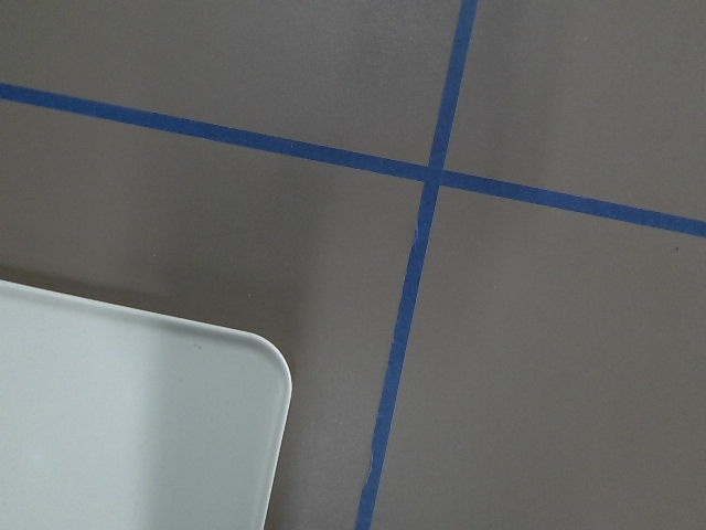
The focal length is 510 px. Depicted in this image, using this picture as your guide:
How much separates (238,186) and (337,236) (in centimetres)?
7.1

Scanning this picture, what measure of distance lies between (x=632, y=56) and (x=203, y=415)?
1.185 ft

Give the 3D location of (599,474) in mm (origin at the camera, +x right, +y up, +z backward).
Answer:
(163, -140, -336)

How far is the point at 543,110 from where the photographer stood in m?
0.328

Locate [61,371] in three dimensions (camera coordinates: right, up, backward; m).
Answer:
(-0.188, -0.070, -0.327)

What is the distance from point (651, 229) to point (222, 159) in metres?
0.282

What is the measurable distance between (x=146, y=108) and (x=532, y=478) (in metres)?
0.348

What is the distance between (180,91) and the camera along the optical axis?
0.326 m

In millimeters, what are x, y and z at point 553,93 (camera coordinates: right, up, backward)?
(129, 110, -328)

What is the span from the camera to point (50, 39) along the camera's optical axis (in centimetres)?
32.5

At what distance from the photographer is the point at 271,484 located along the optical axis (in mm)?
329

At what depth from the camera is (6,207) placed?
32.7 cm

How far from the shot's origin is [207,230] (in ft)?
1.079

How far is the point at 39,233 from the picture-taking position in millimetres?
328

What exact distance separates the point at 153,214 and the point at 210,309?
0.233ft

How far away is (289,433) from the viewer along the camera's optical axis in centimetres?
33.3

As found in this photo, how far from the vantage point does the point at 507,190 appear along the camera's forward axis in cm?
32.9

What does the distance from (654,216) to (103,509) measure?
0.406 meters
